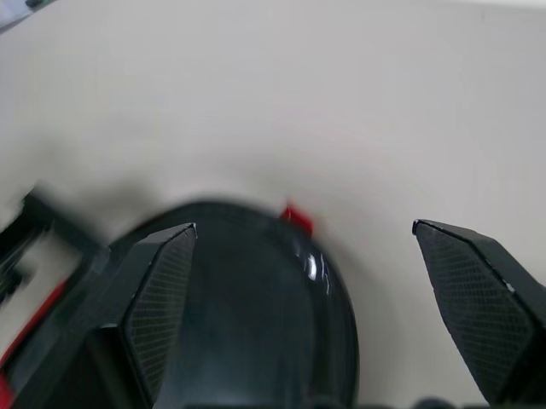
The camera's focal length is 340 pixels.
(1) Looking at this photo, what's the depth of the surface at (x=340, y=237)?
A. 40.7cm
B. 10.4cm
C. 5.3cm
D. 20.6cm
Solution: D. 20.6cm
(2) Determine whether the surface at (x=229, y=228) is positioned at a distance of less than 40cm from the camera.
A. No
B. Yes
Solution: B. Yes
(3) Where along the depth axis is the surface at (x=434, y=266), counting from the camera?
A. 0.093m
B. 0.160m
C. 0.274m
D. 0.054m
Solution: A. 0.093m
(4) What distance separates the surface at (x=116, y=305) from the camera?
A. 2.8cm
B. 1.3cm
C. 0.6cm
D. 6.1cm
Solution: D. 6.1cm
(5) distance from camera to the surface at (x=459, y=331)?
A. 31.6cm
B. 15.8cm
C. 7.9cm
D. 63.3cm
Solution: C. 7.9cm
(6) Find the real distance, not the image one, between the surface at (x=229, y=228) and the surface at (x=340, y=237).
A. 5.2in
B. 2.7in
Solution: B. 2.7in
